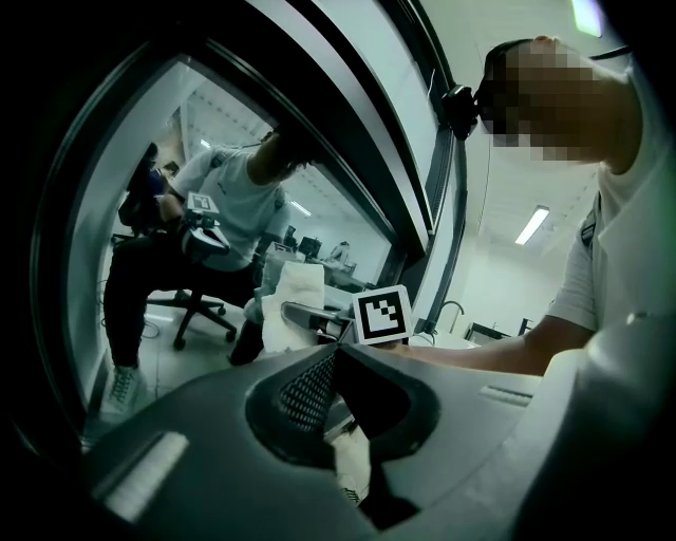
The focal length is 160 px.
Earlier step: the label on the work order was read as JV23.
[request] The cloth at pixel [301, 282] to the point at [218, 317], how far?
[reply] 1006 mm
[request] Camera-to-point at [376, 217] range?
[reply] 481 mm
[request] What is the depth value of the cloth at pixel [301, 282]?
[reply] 260 mm
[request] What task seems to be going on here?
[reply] Someone seems to be wiping a glass panel with a pale cloth held in a gripper.
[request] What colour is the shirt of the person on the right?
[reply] The shirt is white.
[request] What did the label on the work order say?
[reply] It said JV23.
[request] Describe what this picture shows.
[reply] A wide-angle view from a gripper shows a person in a bright room beside a dark-framed reflective glass panel, with a pale cloth and a square black-and-white marker near the gripper.
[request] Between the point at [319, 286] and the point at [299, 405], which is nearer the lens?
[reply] the point at [299, 405]
